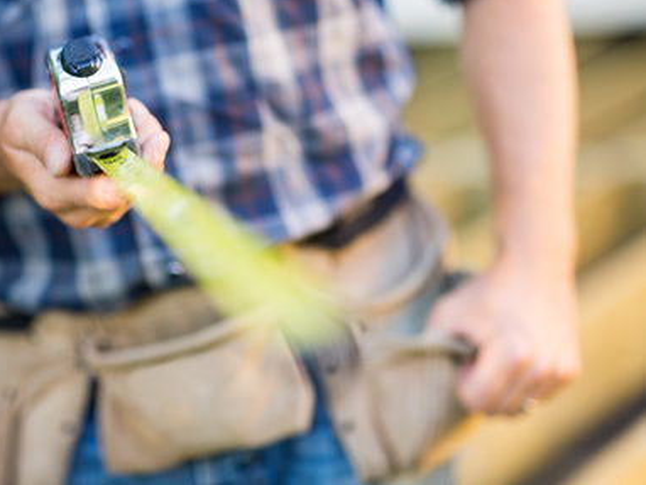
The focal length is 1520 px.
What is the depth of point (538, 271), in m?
1.30
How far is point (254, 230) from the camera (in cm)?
124.0
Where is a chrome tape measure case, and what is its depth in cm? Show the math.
Pixel: (90, 100)
Endpoints: (78, 38), (98, 171)
Size in pixels = sqrt((98 - 78)**2 + (171 - 38)**2) = 134 px
Actual size ~ 8.5 cm
Distance = focal length * actual size / size in pixels = 1520 * 8.5 / 134 = 96.4 cm
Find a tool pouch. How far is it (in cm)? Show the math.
Pixel: (198, 392)
Endpoints: (98, 413), (303, 370)
Size in pixels = sqrt((303 - 98)**2 + (413 - 370)**2) = 209 px
Actual size ~ 17.0 cm
Distance = focal length * actual size / size in pixels = 1520 * 17.0 / 209 = 123.6 cm
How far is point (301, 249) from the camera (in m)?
1.28
